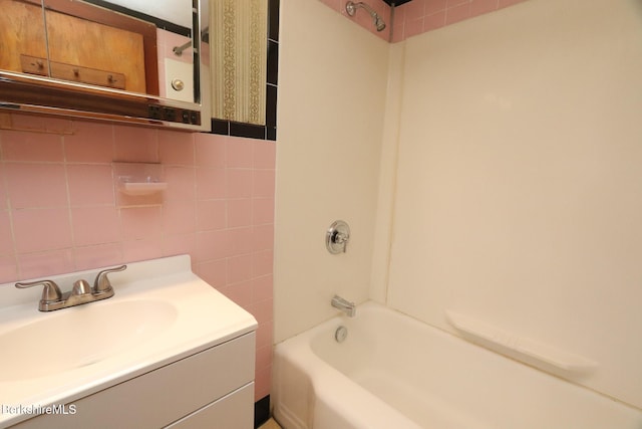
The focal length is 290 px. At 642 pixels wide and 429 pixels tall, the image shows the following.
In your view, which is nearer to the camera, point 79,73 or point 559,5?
point 79,73

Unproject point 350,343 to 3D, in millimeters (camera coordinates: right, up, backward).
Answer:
(172, -745, -1660)

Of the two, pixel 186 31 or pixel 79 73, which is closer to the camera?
pixel 79 73

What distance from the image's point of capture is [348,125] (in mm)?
1485

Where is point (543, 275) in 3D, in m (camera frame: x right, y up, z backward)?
(0.97, -0.27, -1.25)

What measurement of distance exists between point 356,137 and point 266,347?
1.15m

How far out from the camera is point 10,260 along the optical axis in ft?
2.43

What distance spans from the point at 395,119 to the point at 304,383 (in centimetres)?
143

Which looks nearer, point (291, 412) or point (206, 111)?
point (206, 111)

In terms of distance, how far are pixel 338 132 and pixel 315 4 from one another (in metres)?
0.54

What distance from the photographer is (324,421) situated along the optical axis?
3.47 feet

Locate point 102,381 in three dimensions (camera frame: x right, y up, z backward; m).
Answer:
(-0.41, -0.31, -0.53)

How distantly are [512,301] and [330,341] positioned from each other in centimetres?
91

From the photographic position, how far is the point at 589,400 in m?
1.15

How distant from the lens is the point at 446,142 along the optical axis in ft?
4.85

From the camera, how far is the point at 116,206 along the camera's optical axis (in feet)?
2.87

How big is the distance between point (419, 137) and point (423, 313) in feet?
3.28

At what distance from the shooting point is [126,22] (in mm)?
764

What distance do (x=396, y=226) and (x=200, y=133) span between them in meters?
1.20

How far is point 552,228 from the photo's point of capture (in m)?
1.21

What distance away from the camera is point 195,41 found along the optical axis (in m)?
0.85

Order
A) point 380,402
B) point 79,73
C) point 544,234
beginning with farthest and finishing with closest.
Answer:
point 544,234 > point 380,402 > point 79,73

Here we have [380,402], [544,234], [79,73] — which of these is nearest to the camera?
[79,73]
